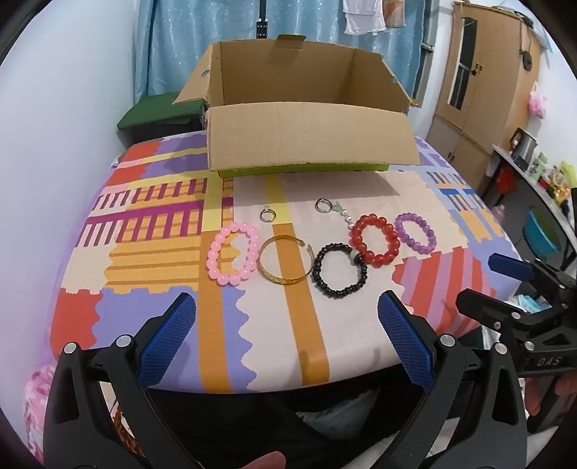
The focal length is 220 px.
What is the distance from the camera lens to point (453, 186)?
37.5 centimetres

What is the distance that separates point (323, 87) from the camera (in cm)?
43.7

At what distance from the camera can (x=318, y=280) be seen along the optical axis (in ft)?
0.743

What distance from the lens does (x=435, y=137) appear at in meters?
1.479

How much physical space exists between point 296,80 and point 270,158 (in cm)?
31.3

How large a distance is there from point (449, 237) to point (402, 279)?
0.448ft

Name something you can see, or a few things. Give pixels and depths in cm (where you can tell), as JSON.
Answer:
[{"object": "open cardboard box", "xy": [307, 108], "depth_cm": 25.9}, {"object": "pink bracelet", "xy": [233, 258]}]

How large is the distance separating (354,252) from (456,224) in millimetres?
225

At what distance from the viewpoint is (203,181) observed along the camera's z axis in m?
0.332

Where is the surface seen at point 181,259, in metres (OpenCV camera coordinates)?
(-0.119, 0.028, 0.237)

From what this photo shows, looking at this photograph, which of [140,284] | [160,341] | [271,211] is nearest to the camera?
[160,341]

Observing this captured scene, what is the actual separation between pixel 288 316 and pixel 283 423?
222mm

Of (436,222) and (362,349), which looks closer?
(362,349)

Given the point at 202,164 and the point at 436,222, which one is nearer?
the point at 436,222

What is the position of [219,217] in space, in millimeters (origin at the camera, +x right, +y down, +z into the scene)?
(-85, -24, 283)

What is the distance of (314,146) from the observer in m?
0.258

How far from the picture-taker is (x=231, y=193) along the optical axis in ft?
1.027

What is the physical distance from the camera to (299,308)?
0.688 feet
